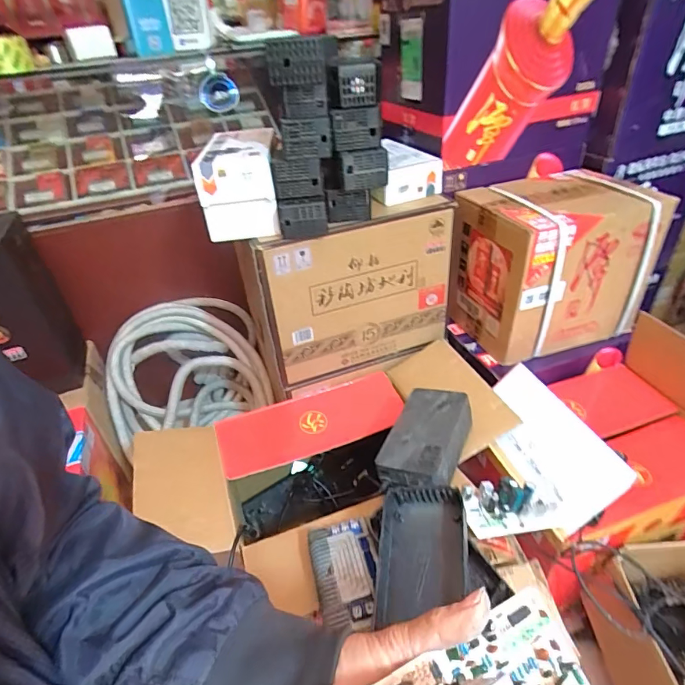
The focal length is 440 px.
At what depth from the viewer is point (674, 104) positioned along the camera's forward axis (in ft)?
2.915

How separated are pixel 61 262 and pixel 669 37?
56.93 inches

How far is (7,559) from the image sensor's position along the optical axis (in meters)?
0.229

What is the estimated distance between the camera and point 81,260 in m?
1.198

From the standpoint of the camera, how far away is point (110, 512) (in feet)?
1.066

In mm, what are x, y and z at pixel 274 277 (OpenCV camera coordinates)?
(-117, -113, 770)

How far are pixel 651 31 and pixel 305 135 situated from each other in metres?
0.650

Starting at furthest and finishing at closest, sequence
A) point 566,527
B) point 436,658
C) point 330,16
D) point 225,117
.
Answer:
point 225,117 → point 330,16 → point 566,527 → point 436,658

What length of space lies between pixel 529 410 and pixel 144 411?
2.854 ft

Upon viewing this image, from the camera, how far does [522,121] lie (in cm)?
85.5

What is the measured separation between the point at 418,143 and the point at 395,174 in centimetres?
15.8

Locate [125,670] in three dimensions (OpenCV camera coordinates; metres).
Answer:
(-0.127, 0.192, 0.259)

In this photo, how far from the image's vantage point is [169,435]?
2.819ft

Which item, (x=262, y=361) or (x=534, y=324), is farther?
(x=262, y=361)

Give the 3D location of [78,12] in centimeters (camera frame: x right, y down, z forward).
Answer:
(-93.5, -117.0, 157.3)

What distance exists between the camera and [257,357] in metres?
1.175

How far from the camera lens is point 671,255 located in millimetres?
1156

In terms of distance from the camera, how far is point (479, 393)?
836 mm

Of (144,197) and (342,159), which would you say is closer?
(342,159)

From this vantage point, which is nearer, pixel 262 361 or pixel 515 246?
pixel 515 246

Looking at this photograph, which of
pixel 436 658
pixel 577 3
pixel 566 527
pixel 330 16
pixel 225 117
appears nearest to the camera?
pixel 436 658

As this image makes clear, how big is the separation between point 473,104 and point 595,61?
0.859 feet

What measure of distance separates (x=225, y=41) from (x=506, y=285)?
2.478 ft
